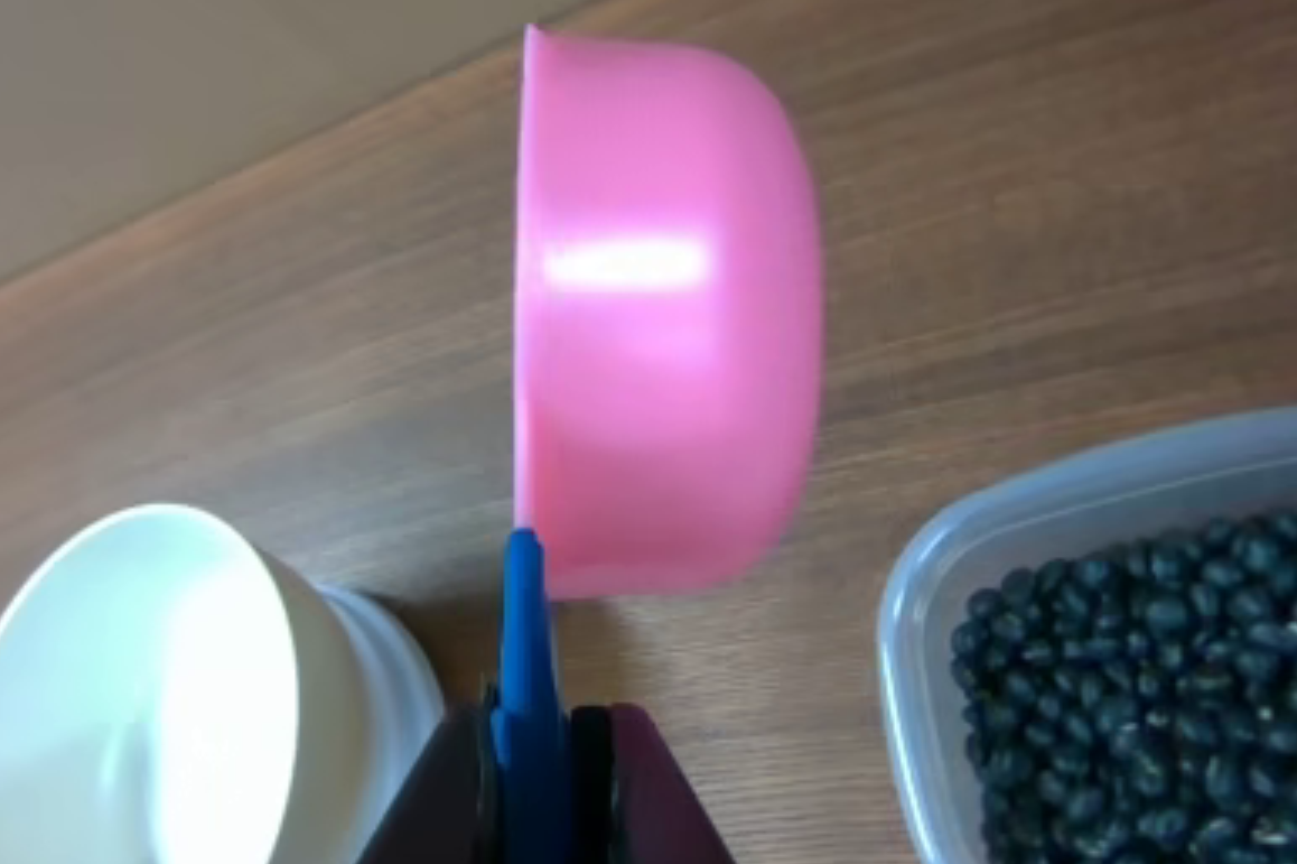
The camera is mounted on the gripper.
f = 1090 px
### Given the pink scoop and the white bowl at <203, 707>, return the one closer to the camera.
pink scoop

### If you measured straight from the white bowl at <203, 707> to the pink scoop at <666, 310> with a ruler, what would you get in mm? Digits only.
375

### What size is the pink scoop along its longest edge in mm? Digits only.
61

